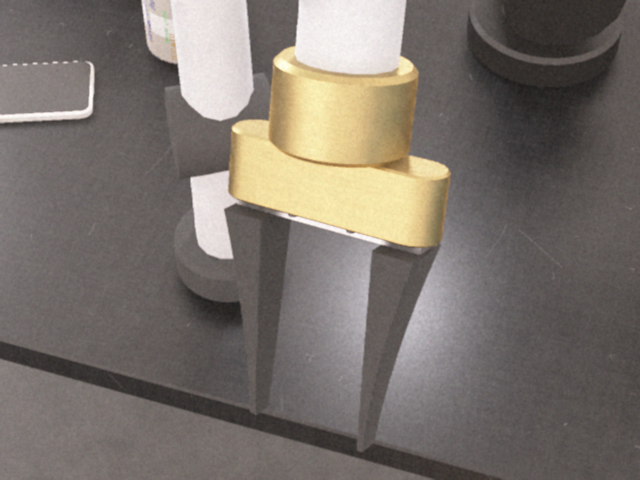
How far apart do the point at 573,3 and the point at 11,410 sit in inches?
41.06

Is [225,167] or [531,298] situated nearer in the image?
[225,167]

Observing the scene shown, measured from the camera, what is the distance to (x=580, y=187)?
1.175 m

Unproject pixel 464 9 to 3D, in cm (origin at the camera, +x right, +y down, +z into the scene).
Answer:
(13.8, -22.0, 132.5)

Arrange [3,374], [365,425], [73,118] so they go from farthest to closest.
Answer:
[3,374]
[73,118]
[365,425]

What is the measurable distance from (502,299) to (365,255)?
11.7cm

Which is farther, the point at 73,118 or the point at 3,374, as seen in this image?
the point at 3,374

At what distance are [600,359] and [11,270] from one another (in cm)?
47.1

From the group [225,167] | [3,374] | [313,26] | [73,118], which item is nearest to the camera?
[313,26]

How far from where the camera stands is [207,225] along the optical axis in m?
1.054

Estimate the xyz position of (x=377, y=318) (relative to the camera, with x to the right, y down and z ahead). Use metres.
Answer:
(0.029, 0.040, 0.703)

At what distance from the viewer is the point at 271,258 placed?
0.739 m

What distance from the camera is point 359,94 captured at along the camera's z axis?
0.656m

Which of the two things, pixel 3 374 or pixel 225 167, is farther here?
pixel 3 374

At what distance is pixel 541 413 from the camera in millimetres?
1027

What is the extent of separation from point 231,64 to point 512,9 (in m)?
0.345

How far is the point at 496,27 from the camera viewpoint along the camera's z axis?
1.255 m

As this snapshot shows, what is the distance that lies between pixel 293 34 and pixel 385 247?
2.093 feet

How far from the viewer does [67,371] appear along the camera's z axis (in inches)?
42.28

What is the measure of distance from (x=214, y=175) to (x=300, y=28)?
13.61 inches

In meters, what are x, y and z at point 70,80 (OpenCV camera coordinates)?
(-0.225, -0.144, 1.248)

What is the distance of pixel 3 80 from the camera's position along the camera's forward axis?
124.8cm

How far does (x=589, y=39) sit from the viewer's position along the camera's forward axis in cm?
124.5
